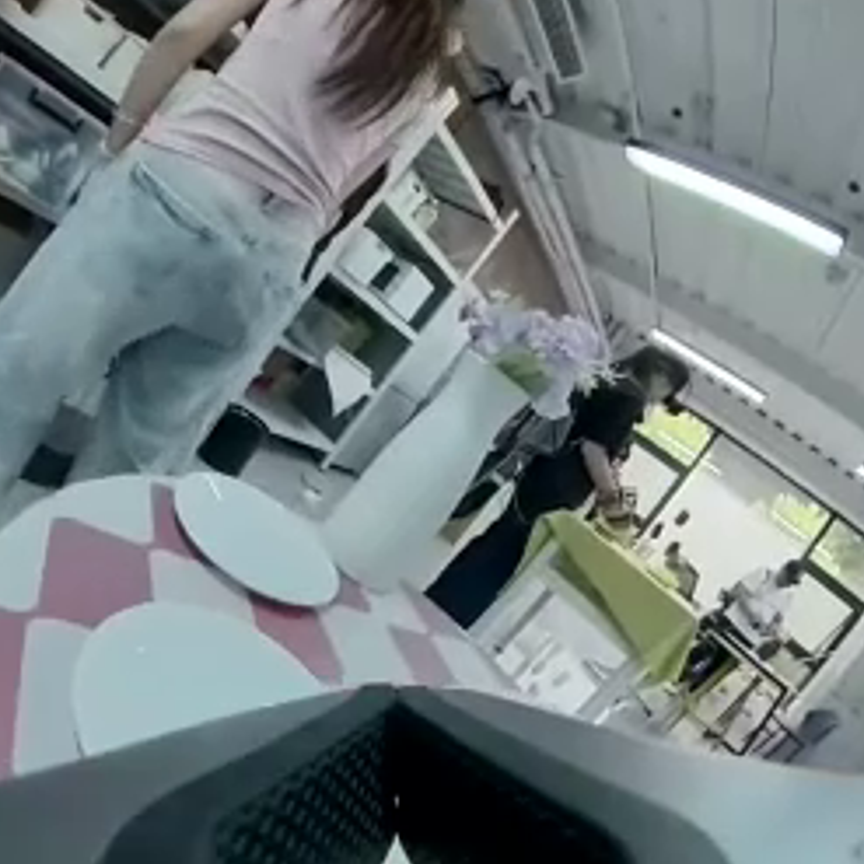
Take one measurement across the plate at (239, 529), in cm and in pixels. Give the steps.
Actual size ≈ 14.8 cm
Opposite edges: (177, 490), (335, 592)
Size in pixels = √((335 − 177)² + (592 − 490)²) = 188 px
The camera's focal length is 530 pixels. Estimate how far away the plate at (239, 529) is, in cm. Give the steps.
Depth = focal length × actual size / size in pixels = 530 × 14.8 / 188 = 41.7 cm
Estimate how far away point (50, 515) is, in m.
0.271
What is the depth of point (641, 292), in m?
4.288
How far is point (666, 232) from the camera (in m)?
3.579
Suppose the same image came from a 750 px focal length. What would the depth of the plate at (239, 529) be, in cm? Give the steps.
Depth = focal length × actual size / size in pixels = 750 × 14.8 / 188 = 59.0 cm
